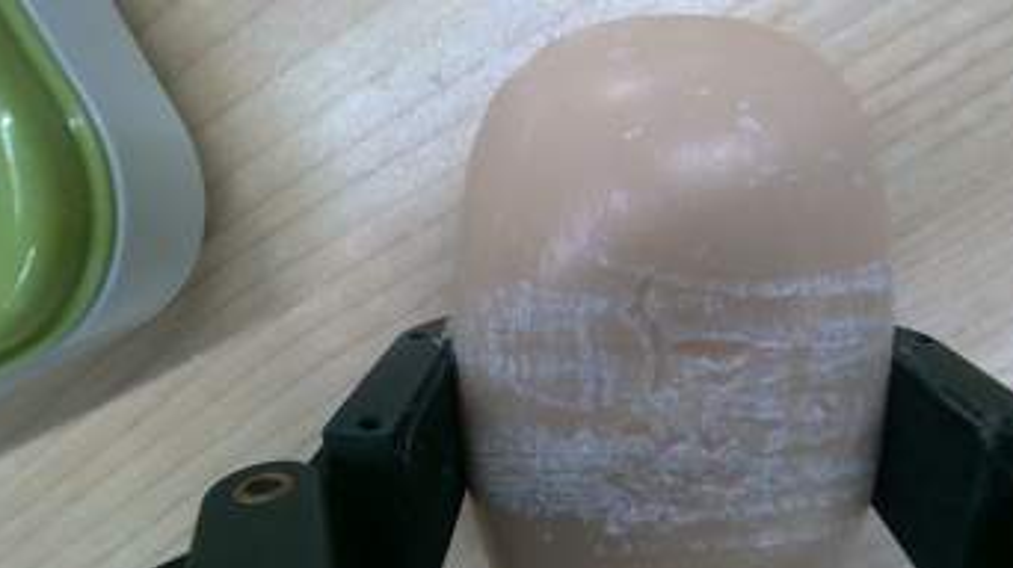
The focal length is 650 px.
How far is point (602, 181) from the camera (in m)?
0.065
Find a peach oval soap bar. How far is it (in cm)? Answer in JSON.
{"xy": [670, 368], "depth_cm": 6.8}
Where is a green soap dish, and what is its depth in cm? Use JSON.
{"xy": [28, 193], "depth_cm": 7.0}
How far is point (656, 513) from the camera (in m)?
0.073
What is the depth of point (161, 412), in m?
0.112
